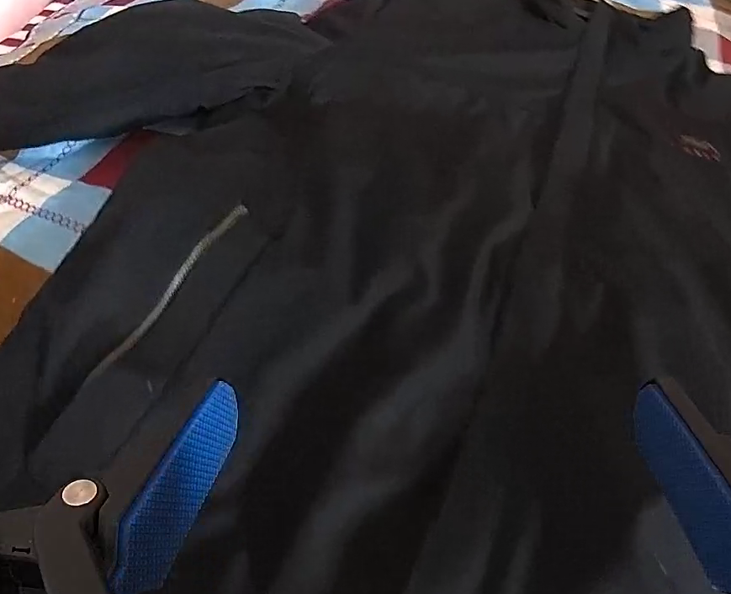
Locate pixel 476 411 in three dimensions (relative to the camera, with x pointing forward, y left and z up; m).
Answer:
(0.212, -0.046, -0.049)

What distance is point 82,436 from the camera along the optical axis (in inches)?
7.88

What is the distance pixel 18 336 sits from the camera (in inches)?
8.99

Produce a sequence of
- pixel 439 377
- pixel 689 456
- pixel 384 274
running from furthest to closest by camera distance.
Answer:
pixel 384 274
pixel 439 377
pixel 689 456

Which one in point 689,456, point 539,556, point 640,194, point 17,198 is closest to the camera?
point 689,456

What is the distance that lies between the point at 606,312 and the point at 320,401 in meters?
0.139

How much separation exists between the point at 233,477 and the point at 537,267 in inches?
6.94

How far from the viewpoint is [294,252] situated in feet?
0.837

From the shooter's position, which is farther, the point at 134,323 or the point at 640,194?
the point at 640,194

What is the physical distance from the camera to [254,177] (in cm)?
28.8

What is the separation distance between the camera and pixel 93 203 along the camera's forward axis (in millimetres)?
331

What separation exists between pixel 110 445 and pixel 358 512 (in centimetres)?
11.0

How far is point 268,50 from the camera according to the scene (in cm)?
35.9

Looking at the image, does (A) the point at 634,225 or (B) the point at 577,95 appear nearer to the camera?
(A) the point at 634,225

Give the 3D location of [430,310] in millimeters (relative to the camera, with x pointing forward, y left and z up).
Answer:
(237, -30, -6)

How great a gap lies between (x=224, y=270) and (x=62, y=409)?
107 mm

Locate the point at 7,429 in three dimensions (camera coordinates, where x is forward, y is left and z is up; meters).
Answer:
(0.199, 0.172, -0.067)

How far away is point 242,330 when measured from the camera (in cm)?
23.5

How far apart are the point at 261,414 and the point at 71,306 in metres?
0.115

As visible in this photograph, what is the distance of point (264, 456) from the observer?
208 mm

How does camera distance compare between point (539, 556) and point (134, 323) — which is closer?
point (539, 556)

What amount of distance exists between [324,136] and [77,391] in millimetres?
206

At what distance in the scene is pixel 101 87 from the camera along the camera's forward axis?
1.164 ft
